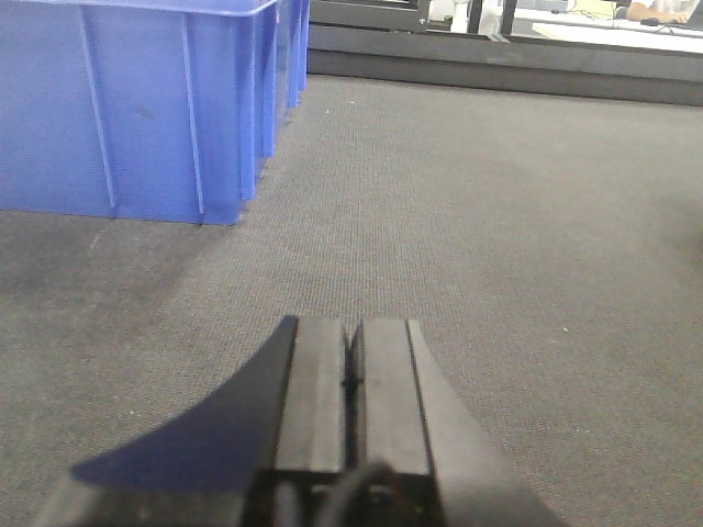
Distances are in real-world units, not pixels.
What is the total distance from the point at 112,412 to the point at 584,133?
0.75 metres

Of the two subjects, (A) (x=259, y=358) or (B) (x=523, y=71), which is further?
(B) (x=523, y=71)

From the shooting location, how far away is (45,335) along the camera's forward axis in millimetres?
309

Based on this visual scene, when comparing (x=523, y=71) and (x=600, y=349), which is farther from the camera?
(x=523, y=71)

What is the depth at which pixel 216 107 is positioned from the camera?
39.9 cm

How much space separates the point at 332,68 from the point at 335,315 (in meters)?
0.79

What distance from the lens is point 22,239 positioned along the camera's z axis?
407mm

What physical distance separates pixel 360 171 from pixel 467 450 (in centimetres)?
51.5

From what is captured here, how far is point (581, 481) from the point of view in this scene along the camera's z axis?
24.7cm

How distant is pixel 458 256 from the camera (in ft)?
1.42

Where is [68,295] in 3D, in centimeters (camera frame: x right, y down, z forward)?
(-17.1, 3.6, 34.5)

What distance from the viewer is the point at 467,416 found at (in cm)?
8.5

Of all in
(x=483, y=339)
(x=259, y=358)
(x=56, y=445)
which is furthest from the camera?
(x=483, y=339)

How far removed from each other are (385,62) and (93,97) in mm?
743

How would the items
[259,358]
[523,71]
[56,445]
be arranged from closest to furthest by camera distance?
[259,358], [56,445], [523,71]

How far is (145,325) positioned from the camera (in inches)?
12.65

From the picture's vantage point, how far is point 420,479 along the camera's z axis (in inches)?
2.90

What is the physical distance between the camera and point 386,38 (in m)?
1.06

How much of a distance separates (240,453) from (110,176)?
1.270ft

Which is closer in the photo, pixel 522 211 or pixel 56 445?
pixel 56 445

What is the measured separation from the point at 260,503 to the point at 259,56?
1.422 ft

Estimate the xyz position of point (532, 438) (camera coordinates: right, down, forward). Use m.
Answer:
(0.095, 0.098, 0.267)

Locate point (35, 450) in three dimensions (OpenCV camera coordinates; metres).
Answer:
(-0.135, 0.094, 0.243)
